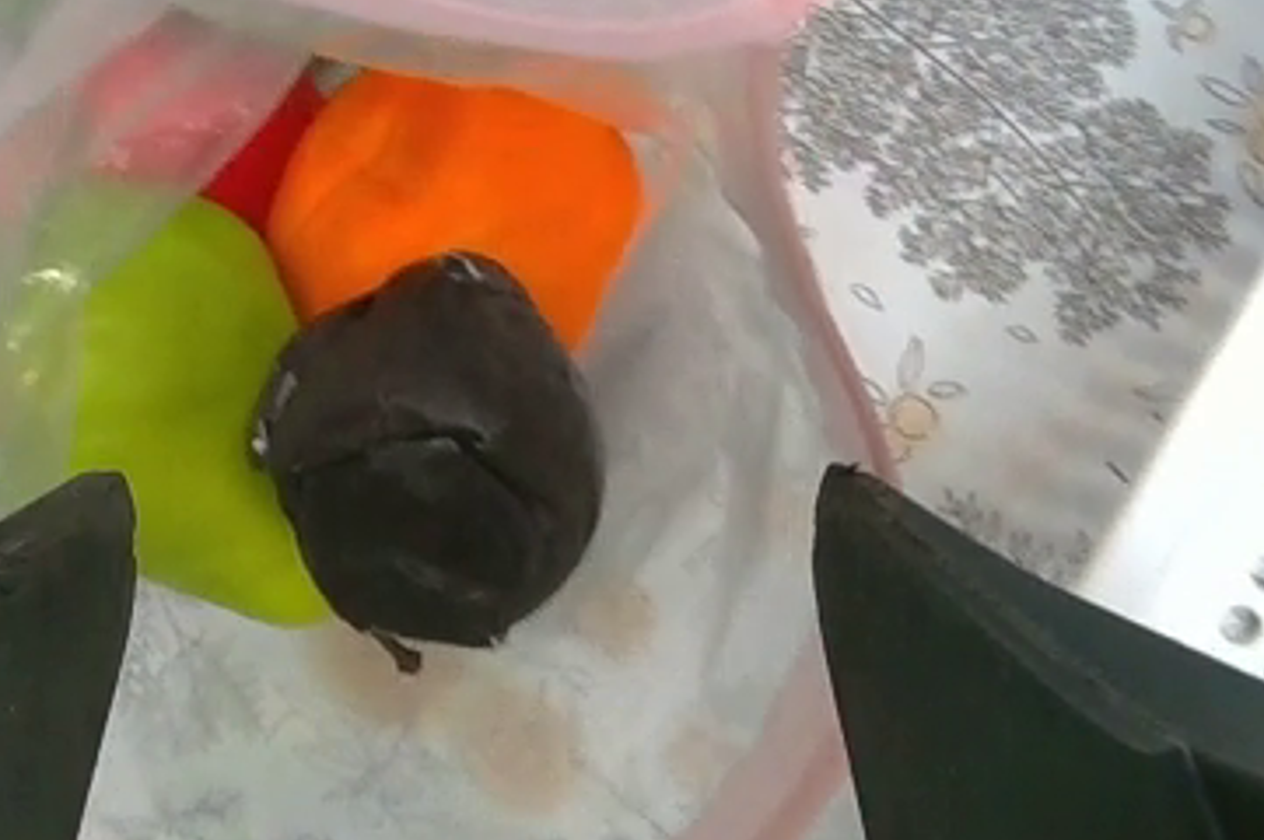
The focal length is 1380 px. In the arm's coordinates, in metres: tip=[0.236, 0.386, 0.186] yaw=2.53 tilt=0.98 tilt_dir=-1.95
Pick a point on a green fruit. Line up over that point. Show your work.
Green fruit: pixel (138, 330)
Going straight down, the gripper lands at: (726, 467)
Gap right in the picture: about -0.076 m
Gap up in the picture: about 0.023 m
Picture right, in the arm's axes = (cos(yaw), sin(yaw)) = (cos(2.53), sin(2.53)) = (-0.819, 0.574)
Picture up, in the arm's axes = (-sin(yaw), cos(yaw)) = (-0.574, -0.819)
Move = gap right * picture right + gap up * picture up = -0.076 * (-0.819, 0.574) + 0.023 * (-0.574, -0.819) = (0.049, -0.062) m
New position = tip + move = (0.236, 0.386) + (0.049, -0.062) = (0.285, 0.324) m
Distance to move = sqrt(0.049^2 + (-0.062)^2) = 0.079 m
Lined up already (within 0.02 m)? 0.079 >= 0.02, so no
